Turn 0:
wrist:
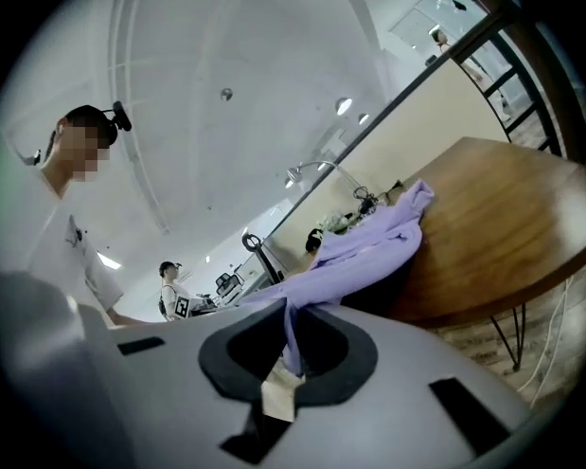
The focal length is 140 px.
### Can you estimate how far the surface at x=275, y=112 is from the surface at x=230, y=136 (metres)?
1.30 metres

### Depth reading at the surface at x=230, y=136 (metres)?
2.79 metres

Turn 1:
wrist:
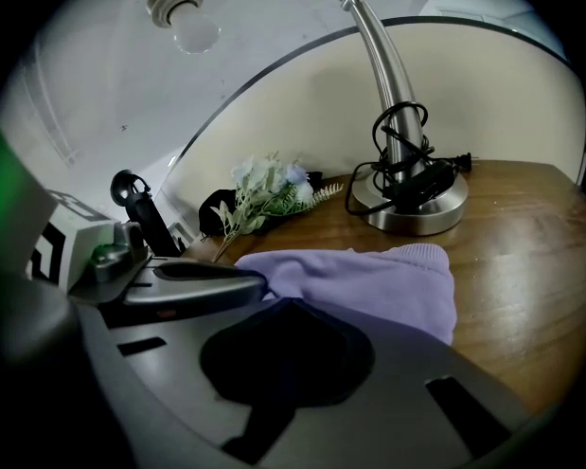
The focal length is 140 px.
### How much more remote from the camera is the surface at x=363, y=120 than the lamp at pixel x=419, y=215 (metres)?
0.09 metres

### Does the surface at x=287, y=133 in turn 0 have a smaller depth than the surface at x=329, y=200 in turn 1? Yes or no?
no

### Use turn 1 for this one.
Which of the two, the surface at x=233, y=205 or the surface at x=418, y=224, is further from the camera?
the surface at x=233, y=205

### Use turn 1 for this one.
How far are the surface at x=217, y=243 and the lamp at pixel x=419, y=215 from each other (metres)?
0.36 metres

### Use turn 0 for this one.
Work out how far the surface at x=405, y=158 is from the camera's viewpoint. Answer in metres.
0.45 metres

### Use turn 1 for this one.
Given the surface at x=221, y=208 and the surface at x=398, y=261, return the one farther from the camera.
the surface at x=221, y=208

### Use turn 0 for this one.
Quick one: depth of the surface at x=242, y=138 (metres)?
3.06 metres

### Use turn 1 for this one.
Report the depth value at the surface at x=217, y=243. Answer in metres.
0.30 metres

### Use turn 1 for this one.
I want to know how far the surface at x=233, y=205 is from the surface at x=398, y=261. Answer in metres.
0.28 metres

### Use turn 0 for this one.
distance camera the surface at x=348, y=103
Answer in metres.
2.63 metres

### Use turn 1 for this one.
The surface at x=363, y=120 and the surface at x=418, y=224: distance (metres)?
0.21 metres

